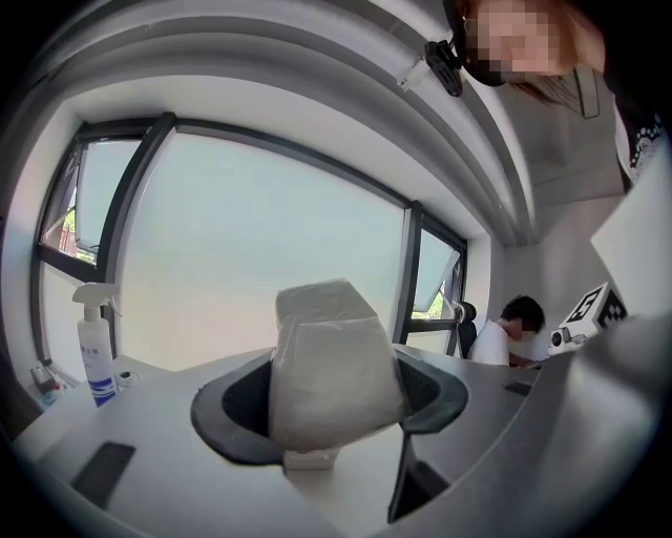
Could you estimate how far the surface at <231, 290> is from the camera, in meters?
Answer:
0.64 m.
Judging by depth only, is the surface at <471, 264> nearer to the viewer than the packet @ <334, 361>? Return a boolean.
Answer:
false
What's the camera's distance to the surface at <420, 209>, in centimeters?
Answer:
That's 104 cm.
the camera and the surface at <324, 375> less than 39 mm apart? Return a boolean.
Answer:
false
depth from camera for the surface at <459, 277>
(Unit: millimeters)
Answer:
The depth is 1377 mm.
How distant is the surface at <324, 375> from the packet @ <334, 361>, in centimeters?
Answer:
That's roughly 1 cm.
